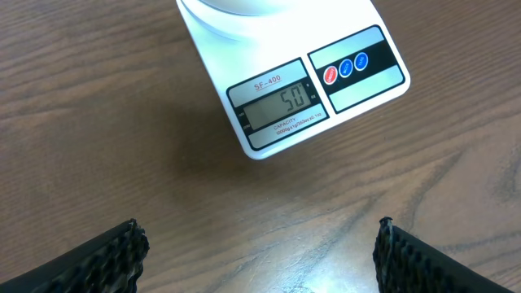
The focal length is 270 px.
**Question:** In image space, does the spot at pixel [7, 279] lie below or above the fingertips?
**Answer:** Below.

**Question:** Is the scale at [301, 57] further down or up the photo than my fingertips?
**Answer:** Up.

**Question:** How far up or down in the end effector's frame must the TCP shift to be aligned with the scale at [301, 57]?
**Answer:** 4.3 centimeters up.

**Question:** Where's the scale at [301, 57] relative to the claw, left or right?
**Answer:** Right.

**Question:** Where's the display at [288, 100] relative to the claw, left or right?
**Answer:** Right.

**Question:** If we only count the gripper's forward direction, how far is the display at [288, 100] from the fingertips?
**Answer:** 13.6 centimeters.

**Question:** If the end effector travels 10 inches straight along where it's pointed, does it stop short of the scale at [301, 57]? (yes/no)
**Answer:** No.

